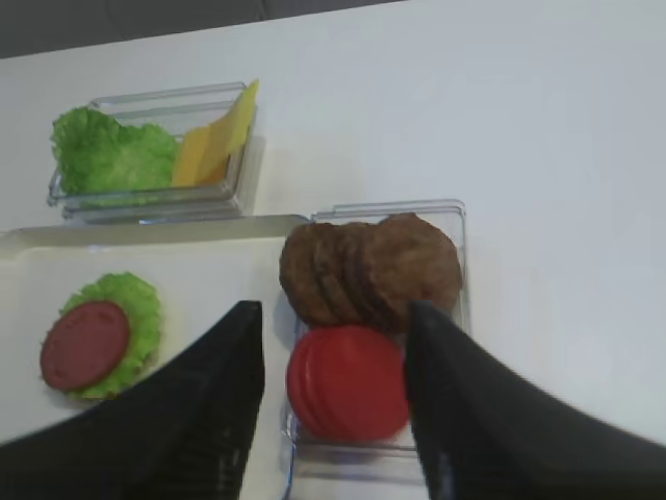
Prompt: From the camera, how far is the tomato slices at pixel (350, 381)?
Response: 35.9 centimeters.

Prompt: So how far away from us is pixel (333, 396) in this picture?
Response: 35.4 centimeters.

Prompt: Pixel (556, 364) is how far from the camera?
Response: 38.8 centimeters.

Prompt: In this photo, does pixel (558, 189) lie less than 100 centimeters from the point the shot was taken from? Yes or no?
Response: Yes.

